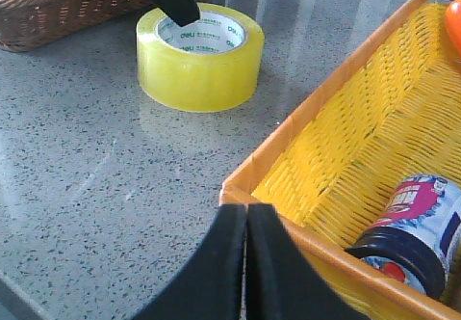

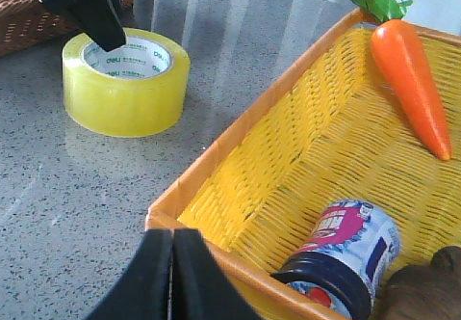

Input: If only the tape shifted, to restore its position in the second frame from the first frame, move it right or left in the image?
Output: left
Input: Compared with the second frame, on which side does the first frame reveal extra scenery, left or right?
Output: left
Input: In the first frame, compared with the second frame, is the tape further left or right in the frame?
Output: right
